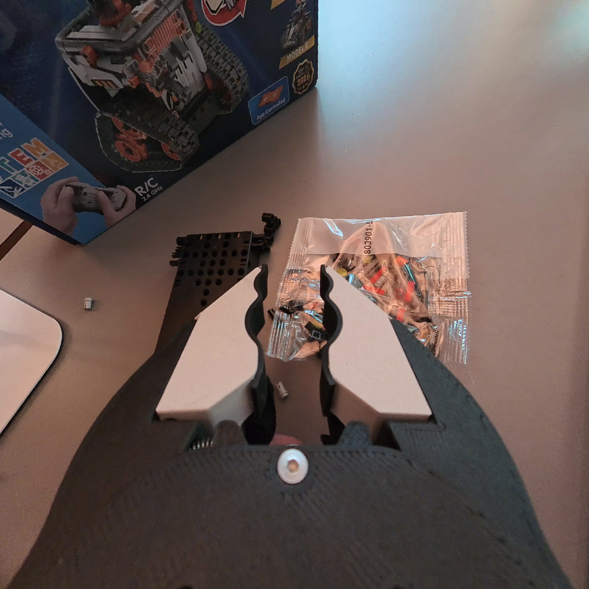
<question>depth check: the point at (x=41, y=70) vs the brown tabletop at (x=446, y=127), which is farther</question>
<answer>brown tabletop at (x=446, y=127)</answer>
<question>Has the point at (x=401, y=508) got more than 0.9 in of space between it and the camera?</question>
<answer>yes</answer>
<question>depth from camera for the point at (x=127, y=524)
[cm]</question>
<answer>4.2</answer>
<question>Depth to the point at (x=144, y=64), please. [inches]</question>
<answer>7.1</answer>
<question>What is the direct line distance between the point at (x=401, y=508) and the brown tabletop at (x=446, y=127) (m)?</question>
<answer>0.297</answer>
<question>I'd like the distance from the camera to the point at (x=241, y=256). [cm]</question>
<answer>18.5</answer>
